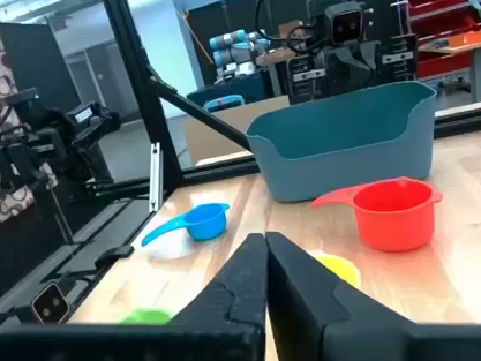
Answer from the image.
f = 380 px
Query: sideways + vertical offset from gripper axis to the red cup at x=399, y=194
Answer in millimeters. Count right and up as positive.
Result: [192, -106]
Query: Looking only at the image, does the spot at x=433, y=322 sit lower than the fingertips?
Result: yes
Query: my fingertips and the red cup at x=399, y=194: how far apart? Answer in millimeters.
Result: 375
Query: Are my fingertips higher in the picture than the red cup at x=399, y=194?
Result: no
